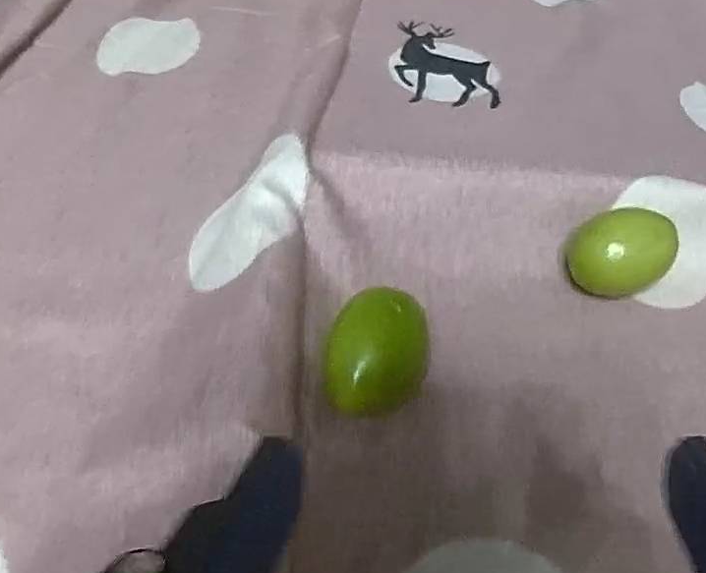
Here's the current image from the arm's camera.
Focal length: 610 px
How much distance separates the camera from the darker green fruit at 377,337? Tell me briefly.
The distance between the lens and the darker green fruit at 377,337 is 18.8 cm.

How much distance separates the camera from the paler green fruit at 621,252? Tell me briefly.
The distance between the lens and the paler green fruit at 621,252 is 22.3 cm.

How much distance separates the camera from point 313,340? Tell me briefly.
The distance between the lens and point 313,340 is 20.6 cm.

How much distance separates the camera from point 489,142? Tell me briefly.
The distance between the lens and point 489,142 is 29.7 cm.

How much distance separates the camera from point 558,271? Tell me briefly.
The distance between the lens and point 558,271 is 24.7 cm.

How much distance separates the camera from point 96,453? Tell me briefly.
The distance between the lens and point 96,453 is 18.2 cm.

